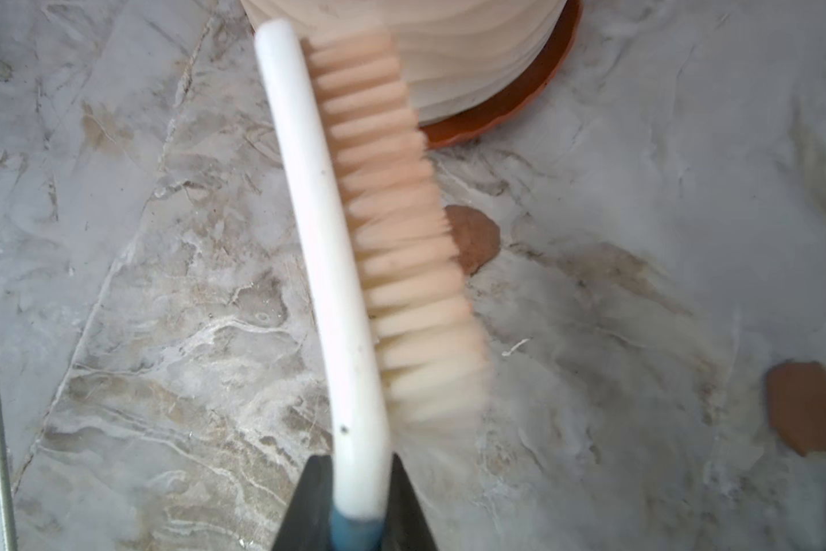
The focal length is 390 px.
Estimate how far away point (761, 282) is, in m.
0.21
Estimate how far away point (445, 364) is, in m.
0.07
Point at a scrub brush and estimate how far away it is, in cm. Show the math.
Location: (400, 332)
Edge pixels: (314, 310), (463, 290)
Apparent size = sqrt((463 - 314)^2 + (310 - 290)^2) = 150 px
Physical size: about 2.9 cm
Depth = focal length * physical size / apparent size = 390 * 2.9 / 150 = 7.5 cm
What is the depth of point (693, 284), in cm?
21.2
